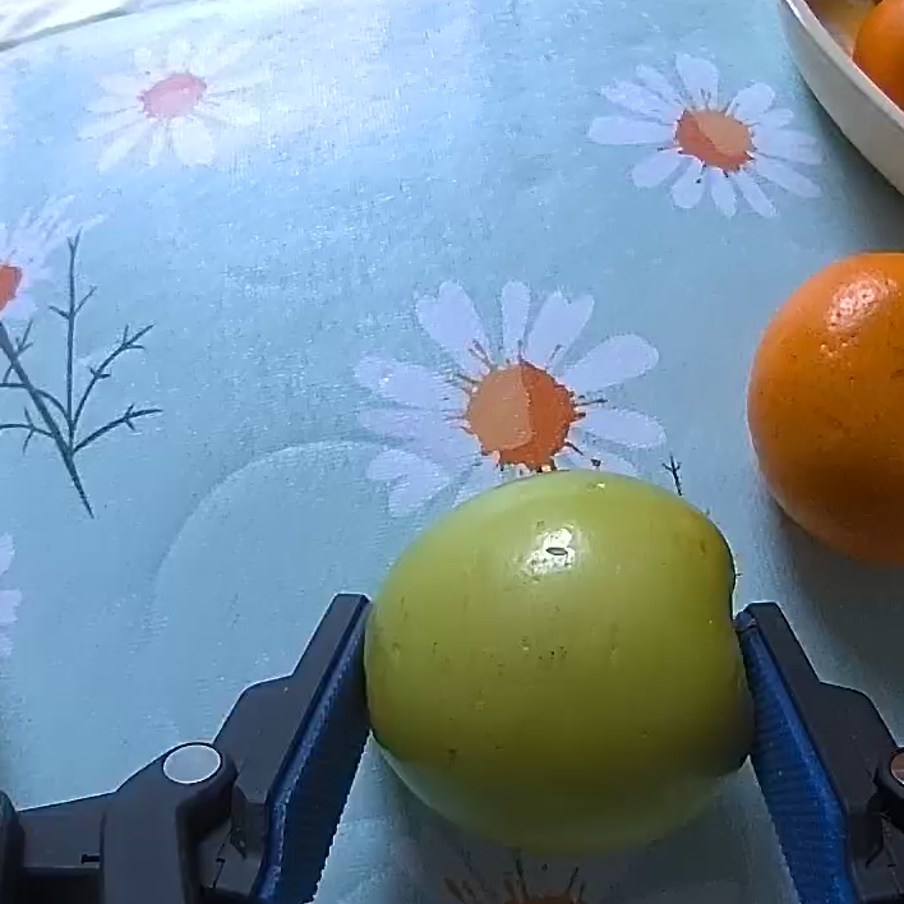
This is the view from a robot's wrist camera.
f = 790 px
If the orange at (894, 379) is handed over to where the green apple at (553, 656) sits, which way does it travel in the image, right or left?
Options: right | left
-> left
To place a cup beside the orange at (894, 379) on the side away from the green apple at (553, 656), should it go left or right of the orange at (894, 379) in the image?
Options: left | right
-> right
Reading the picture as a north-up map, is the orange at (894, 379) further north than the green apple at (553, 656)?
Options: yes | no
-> yes
